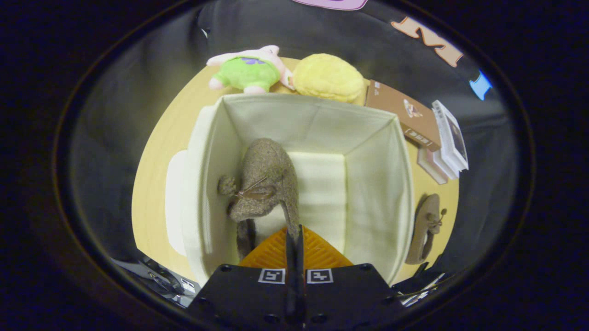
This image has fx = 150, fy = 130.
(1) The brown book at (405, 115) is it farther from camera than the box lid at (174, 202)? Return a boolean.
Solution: true
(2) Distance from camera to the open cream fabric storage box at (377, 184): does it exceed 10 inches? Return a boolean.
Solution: false
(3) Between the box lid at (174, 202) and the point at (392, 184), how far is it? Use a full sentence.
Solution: distance from the point at (392, 184) to the box lid at (174, 202) is roughly 38.2 centimetres
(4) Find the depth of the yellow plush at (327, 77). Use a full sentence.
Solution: Relative to the camera, the yellow plush at (327, 77) sits at a depth of 24.1 centimetres.
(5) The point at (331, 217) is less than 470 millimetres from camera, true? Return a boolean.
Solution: true
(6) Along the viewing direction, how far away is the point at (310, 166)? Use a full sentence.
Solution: From where the picture was taken, the point at (310, 166) is about 27.1 centimetres away.
